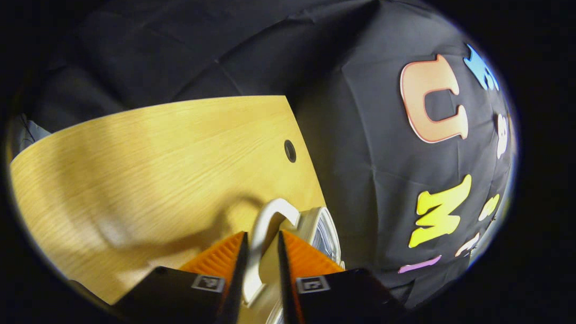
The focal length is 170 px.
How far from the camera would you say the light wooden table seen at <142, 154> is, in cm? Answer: approximately 8.1 centimetres
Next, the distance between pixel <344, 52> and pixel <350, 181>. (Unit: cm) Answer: approximately 39.9 centimetres
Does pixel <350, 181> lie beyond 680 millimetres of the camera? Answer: no
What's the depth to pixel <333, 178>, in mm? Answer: approximately 481 millimetres
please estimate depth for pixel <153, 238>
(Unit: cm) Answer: approximately 7.3 centimetres
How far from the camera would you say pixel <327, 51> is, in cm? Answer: approximately 33.5 centimetres
